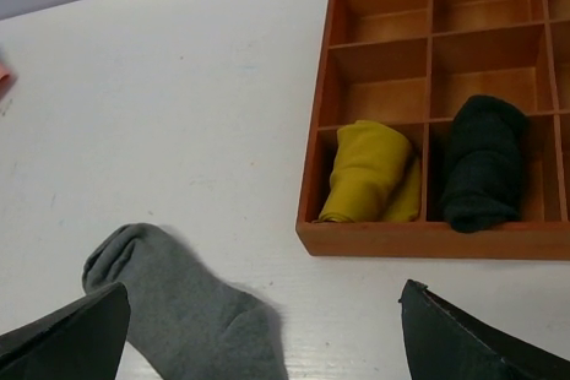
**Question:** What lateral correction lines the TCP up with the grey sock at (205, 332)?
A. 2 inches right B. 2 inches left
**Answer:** B

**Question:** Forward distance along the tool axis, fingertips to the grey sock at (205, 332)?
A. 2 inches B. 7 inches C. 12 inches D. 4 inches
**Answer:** D

